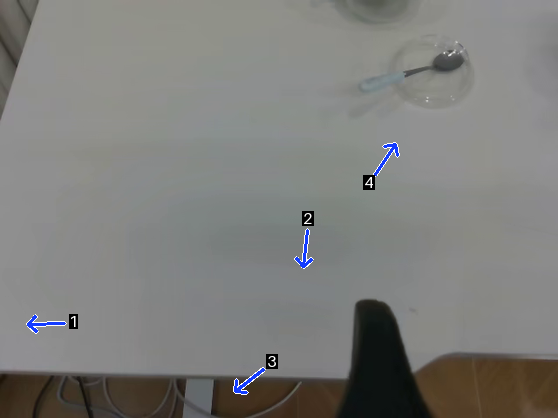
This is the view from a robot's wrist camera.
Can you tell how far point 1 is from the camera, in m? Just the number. 0.470
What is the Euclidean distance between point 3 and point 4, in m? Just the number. 1.047
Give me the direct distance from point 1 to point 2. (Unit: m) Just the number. 0.246
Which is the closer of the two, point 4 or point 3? point 4
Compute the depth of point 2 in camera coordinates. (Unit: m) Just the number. 0.491
